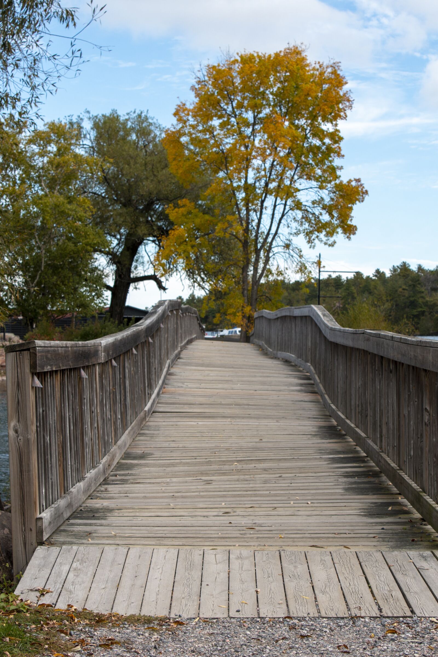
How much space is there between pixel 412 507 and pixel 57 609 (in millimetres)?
2334

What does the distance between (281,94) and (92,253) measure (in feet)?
41.0

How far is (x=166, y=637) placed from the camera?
269cm

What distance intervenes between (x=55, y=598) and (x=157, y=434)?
134 inches

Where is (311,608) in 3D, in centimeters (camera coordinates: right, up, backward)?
(43, -129, -291)

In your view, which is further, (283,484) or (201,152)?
(201,152)

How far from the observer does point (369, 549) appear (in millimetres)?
3445

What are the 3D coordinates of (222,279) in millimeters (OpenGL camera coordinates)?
(163, 2033, -26000)

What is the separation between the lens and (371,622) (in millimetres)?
2801

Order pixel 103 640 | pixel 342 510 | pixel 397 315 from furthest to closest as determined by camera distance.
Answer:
pixel 397 315
pixel 342 510
pixel 103 640

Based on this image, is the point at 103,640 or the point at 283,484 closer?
the point at 103,640

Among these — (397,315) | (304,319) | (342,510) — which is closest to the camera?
(342,510)

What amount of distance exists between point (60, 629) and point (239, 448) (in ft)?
10.7

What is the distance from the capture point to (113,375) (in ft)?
17.5

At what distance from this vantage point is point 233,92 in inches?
906

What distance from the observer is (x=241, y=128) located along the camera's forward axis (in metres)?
23.2

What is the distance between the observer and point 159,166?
29.4 metres

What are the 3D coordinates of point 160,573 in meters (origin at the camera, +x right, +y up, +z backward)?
(-0.30, -1.24, -3.20)

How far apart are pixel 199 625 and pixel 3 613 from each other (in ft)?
2.90

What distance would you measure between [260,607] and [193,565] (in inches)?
19.0

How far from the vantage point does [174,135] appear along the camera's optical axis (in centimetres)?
2312

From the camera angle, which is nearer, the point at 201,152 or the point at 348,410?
the point at 348,410

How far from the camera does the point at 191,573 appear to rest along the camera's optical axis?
3197 millimetres
